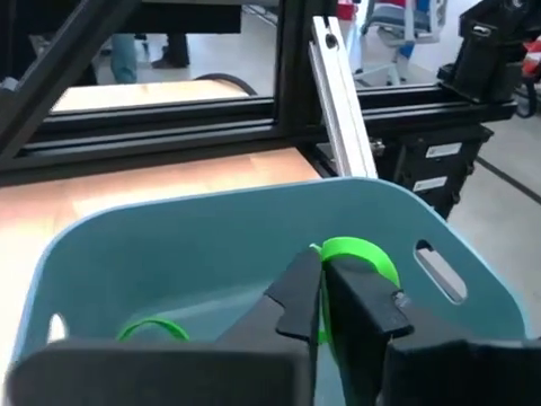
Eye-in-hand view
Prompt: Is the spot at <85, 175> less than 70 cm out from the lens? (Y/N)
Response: Y

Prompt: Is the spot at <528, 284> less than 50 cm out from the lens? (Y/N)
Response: N

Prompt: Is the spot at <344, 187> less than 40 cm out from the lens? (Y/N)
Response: Y

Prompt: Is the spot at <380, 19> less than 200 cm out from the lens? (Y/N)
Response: N

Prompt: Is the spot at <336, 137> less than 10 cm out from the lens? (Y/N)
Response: N

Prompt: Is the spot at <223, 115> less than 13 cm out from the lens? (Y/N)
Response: N

